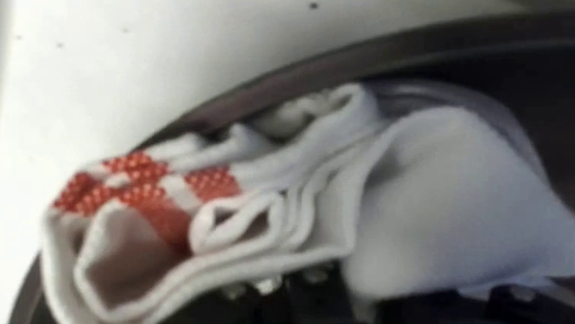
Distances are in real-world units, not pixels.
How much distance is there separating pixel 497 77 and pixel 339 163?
0.158ft

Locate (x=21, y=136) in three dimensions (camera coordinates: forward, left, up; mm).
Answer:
(201, 98, 10)

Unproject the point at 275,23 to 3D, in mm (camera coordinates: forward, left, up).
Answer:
(171, 4, 41)

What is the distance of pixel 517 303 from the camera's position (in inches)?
4.88

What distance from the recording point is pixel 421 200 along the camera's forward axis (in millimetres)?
133

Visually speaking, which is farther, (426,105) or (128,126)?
(128,126)

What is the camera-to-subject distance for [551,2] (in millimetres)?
159

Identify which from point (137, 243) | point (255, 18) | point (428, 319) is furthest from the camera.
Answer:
point (255, 18)

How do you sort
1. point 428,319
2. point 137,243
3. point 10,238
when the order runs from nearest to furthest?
point 428,319, point 137,243, point 10,238

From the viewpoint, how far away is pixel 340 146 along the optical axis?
0.139 metres

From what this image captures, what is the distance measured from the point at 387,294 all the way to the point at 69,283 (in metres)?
0.076

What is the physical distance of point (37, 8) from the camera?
181 millimetres

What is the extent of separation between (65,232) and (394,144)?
3.26 inches

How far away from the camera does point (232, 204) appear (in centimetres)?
13.6

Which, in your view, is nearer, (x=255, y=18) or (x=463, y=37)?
(x=463, y=37)

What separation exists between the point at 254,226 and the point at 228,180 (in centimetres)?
1.3

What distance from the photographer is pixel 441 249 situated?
0.434 ft

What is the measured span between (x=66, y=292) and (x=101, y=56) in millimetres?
84

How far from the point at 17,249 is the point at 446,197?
17.4 centimetres

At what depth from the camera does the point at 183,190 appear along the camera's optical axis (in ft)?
0.441

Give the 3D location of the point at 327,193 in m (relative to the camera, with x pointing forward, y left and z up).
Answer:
(0.135, -0.009, -0.007)

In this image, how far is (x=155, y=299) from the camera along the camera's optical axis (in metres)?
0.132

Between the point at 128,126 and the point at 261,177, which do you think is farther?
the point at 128,126
